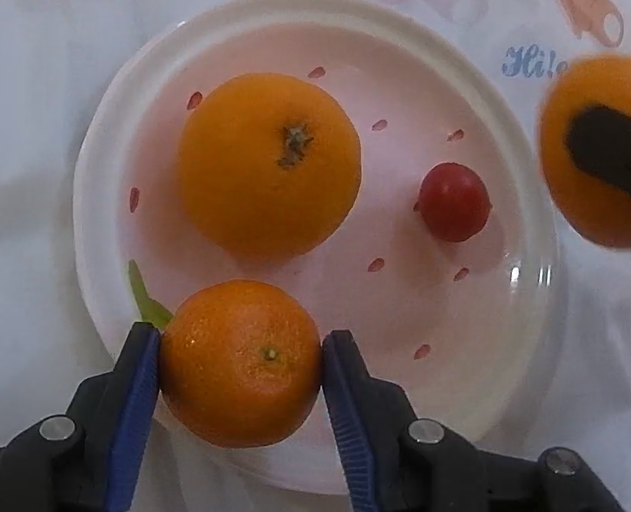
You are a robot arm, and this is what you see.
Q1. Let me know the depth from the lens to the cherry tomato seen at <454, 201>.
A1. 0.188 m

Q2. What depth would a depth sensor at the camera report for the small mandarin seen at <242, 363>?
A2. 0.105 m

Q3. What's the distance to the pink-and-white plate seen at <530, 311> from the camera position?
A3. 0.193 m

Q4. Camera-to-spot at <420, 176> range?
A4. 0.209 m

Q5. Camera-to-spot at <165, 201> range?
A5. 0.160 m

